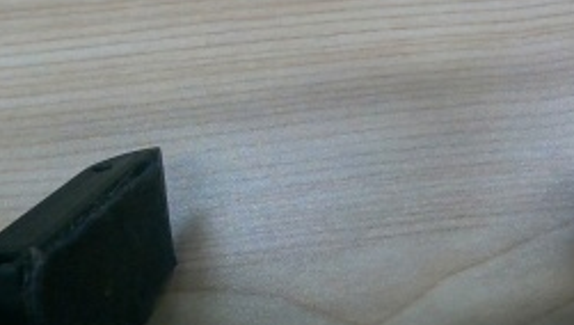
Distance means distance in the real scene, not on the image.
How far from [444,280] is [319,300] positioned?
2.7 centimetres

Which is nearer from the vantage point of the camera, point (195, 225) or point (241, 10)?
point (195, 225)

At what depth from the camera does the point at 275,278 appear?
110 mm

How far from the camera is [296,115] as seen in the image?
0.450ft

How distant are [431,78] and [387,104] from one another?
0.62 inches

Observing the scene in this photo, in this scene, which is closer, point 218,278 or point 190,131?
point 218,278

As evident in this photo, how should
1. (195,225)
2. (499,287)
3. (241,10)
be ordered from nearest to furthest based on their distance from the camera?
(499,287)
(195,225)
(241,10)

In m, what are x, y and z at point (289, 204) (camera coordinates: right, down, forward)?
(0.001, 0.010, 0.121)

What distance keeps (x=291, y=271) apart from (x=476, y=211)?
44 mm

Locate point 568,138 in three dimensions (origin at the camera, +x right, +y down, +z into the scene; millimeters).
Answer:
(72, -6, 119)

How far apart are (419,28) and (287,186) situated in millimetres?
69

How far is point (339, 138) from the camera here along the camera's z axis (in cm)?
13.1

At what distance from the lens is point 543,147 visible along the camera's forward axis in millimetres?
119

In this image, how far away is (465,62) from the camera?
140mm

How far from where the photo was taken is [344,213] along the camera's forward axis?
117mm

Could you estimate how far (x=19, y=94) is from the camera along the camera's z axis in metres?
0.16

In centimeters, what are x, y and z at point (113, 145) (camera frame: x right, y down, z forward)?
(-4.6, -0.5, 14.2)

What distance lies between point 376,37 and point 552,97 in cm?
5.5

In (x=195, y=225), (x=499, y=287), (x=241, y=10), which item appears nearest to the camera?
(x=499, y=287)

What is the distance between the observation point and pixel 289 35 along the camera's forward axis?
0.16 metres

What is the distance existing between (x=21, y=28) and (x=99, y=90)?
0.167ft

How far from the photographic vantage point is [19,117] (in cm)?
15.4

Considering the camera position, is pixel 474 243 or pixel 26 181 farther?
pixel 26 181
